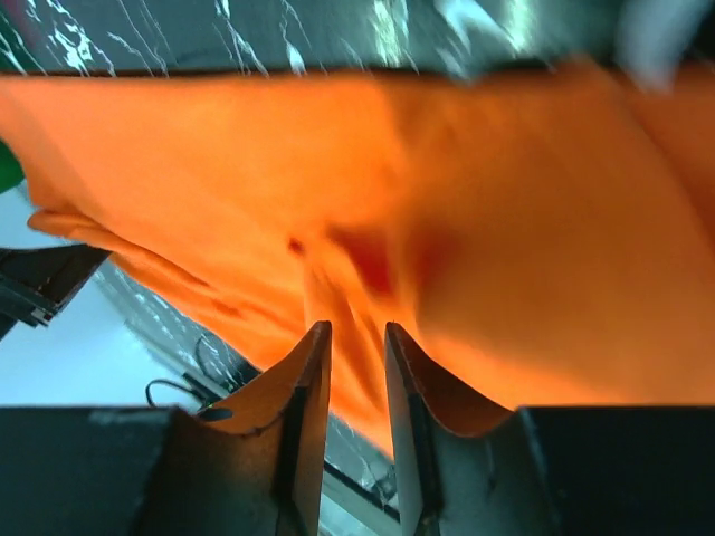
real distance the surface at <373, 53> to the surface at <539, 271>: 2.9 inches
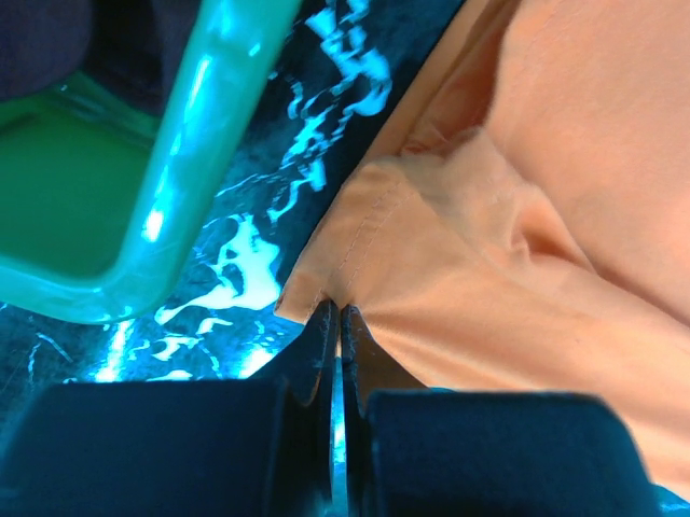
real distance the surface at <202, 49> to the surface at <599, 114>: 4.8 inches
